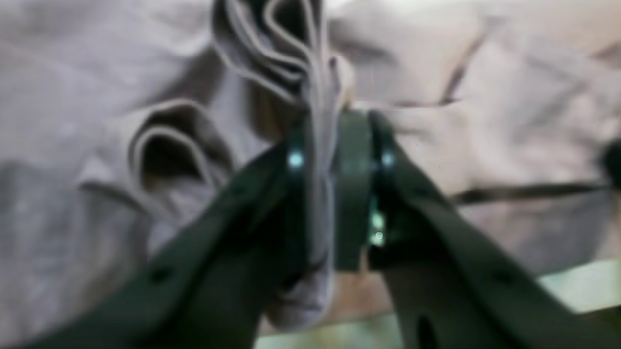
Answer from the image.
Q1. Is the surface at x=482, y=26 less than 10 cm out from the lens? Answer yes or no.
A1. no

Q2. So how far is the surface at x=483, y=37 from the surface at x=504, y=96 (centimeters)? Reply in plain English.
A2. The estimated distance from the surface at x=504, y=96 to the surface at x=483, y=37 is 3.4 cm.

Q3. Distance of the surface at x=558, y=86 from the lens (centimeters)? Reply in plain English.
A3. In this image, the depth of the surface at x=558, y=86 is roughly 20.5 cm.

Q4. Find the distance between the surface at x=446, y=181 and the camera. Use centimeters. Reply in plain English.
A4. In camera coordinates, the surface at x=446, y=181 has a depth of 18.3 cm.

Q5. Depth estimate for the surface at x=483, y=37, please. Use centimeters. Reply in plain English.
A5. The estimated depth of the surface at x=483, y=37 from the camera is 19.6 cm.

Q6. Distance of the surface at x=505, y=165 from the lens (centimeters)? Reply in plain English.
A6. The range from the camera to the surface at x=505, y=165 is 19.6 cm.

